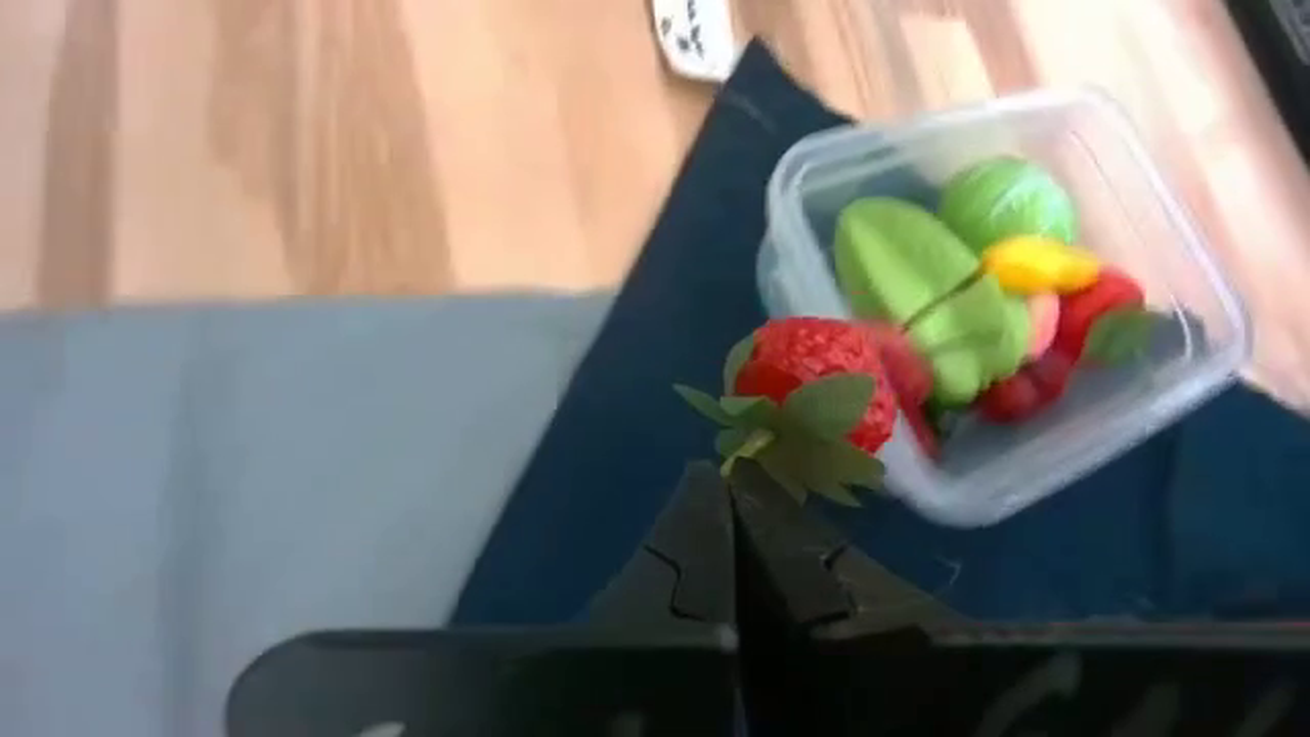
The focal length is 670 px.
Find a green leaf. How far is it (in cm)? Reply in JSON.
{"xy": [825, 406], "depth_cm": 13.4}
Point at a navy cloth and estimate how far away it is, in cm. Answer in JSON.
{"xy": [1171, 539], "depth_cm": 26.0}
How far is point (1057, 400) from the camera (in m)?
0.243
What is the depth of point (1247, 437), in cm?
29.5
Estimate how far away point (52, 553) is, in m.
0.155
